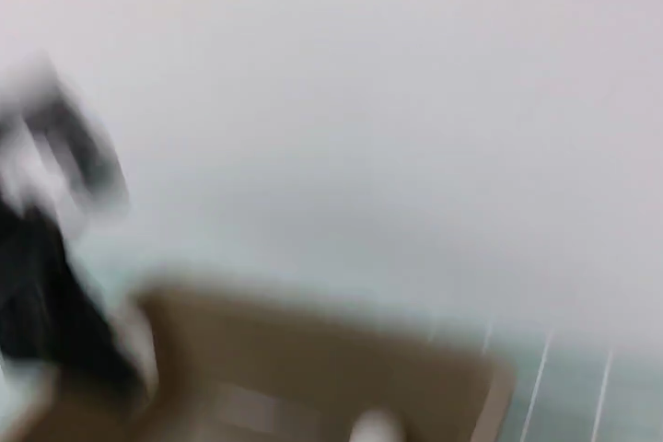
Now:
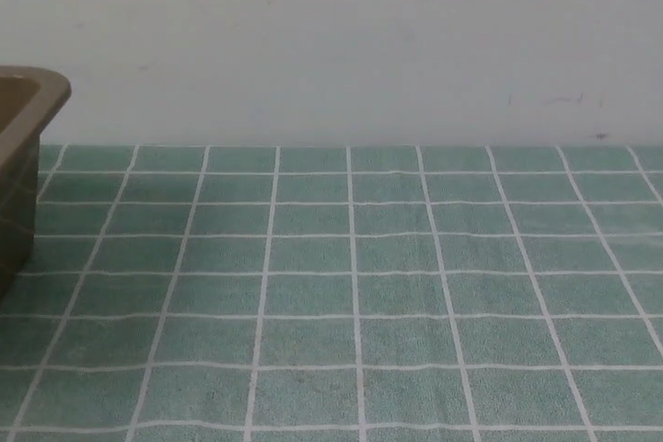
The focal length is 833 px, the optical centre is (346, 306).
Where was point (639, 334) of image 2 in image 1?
out of view
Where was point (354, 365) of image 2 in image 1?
out of view
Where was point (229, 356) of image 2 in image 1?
out of view
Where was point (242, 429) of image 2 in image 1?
out of view
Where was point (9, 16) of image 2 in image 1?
[461, 236]
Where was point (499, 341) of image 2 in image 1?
out of view
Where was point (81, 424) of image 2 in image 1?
out of view
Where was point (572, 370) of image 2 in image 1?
out of view
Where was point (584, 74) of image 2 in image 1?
out of view
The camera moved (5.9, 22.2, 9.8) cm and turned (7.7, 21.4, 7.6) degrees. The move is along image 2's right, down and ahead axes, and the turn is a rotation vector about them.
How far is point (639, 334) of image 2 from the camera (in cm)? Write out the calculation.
In image 1: out of view, so can't triangulate
Depth by eye ~ 39.8 cm
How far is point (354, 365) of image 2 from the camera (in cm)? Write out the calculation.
In image 1: out of view, so can't triangulate
Depth by eye ~ 38.1 cm
